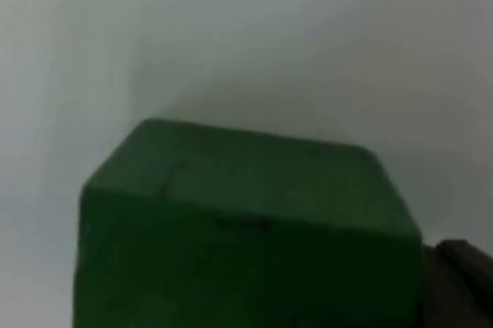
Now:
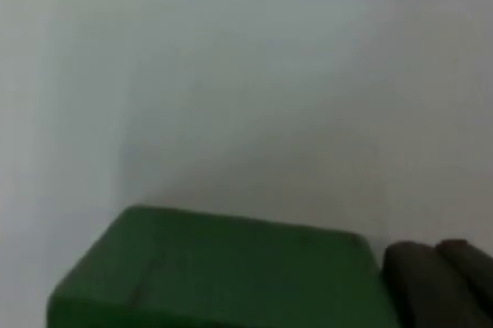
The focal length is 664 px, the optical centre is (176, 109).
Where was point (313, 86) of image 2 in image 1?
[185, 3]
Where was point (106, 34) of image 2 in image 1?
out of view
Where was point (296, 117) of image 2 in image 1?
[172, 33]
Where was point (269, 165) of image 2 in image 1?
[149, 80]
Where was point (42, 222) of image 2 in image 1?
out of view
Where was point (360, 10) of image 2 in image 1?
out of view
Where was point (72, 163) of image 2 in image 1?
out of view
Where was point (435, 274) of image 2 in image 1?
on the gripper
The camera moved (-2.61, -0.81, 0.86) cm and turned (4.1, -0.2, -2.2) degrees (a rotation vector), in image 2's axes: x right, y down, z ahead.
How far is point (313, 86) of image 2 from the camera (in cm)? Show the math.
Match in image 1: (185, 3)
Lens distortion: small
Corrected for the turn = (185, 3) rotated by (-4.1, 0.2, 2.2) degrees = (190, 52)
Parallax in x = 190 − 313 = -123 px
Pixels from centre = 190 − 176 = 14 px
Depth = (focal length × move right − pixels from centre × move ahead) / parallax = (664 × (-2.61) − 14 × 0.86) / (-123) = (-1733.04 − 12.04) / (-123) = -1745.08 / (-123) = 14.2 cm
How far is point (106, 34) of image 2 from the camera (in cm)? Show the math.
Match in image 1: out of view, so can't triangulate
Depth by eye ≈ 15.0 cm
